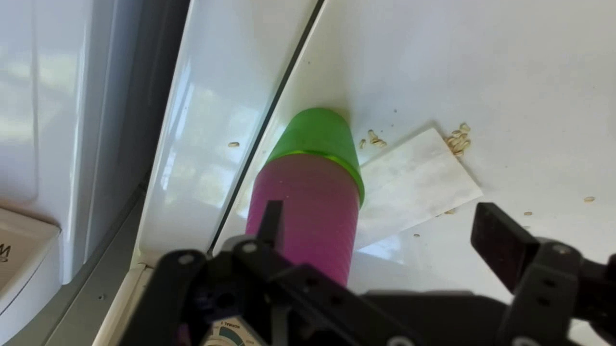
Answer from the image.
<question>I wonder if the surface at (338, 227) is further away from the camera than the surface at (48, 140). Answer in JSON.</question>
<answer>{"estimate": false}</answer>
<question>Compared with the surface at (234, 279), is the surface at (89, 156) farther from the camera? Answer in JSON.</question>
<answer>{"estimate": true}</answer>
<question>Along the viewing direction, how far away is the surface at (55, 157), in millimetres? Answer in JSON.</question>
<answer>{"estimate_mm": 350}</answer>
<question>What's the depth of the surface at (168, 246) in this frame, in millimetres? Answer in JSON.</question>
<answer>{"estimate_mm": 421}</answer>
